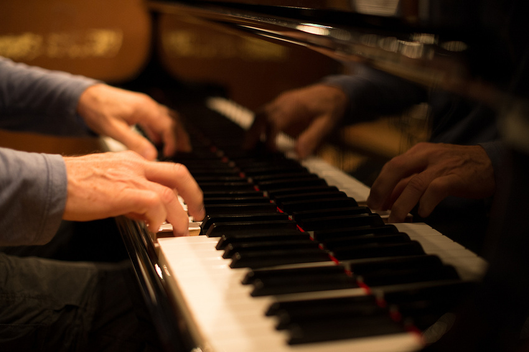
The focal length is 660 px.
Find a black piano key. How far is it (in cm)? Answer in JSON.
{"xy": [342, 328], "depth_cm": 46.6}
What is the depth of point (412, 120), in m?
0.558
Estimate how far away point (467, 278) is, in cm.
51.7
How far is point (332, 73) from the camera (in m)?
0.644
